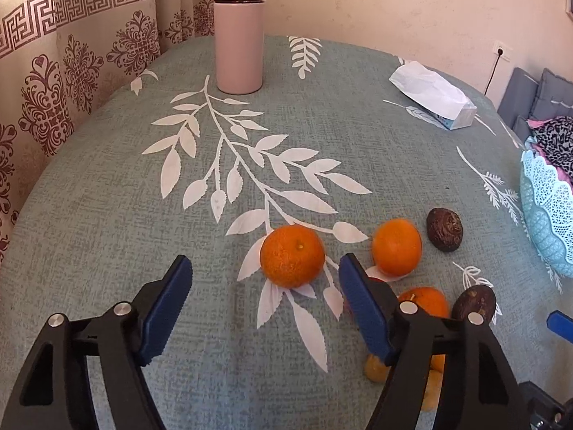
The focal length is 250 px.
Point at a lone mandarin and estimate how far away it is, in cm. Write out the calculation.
Location: (292, 256)
Edges: (260, 260), (325, 252)
Span in pixels = sqrt((325 - 260)**2 + (260 - 252)**2) = 65 px
Real span ~ 3.9 cm
Depth = focal length * real span / span in pixels = 250 * 3.9 / 65 = 15.0 cm
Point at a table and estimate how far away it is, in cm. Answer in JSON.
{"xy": [104, 249], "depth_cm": 15.0}
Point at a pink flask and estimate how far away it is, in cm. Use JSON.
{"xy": [239, 36], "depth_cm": 26.0}
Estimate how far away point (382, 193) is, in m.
0.212
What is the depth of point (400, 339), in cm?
6.2
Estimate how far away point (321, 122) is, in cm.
27.4
